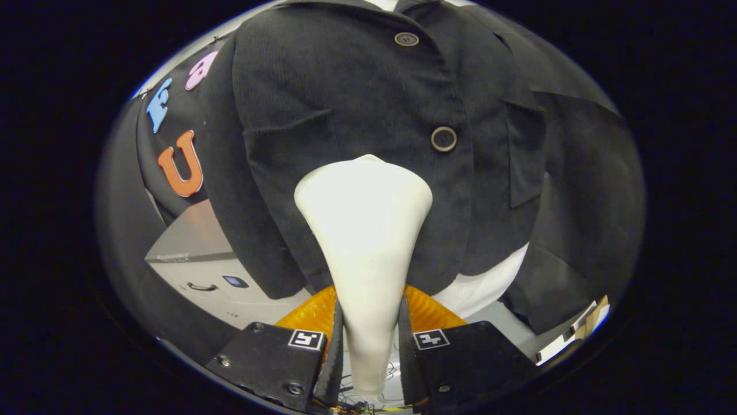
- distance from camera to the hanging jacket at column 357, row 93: 11.0 centimetres.
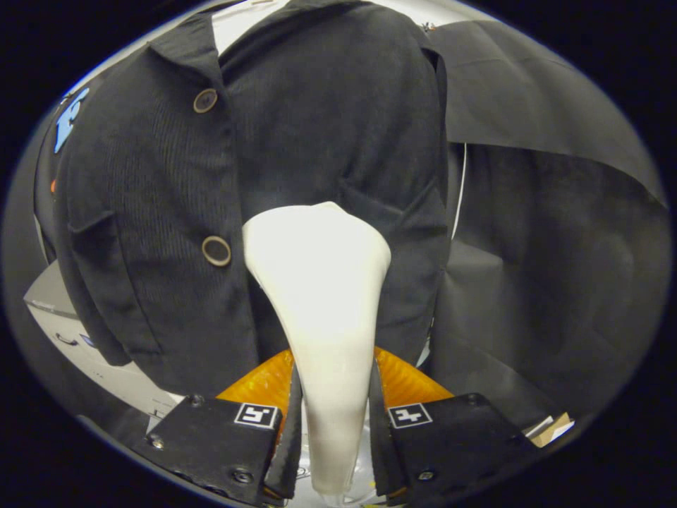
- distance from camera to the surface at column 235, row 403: 6.5 centimetres.
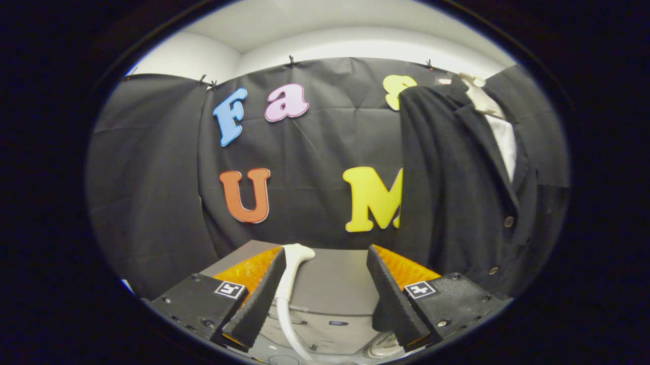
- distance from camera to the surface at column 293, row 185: 70.1 centimetres.
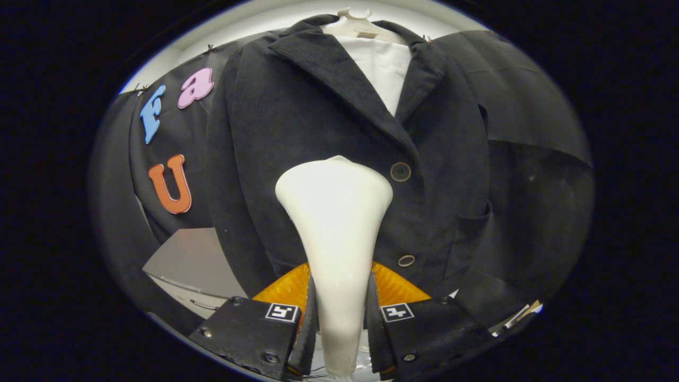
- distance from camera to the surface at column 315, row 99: 14.1 centimetres.
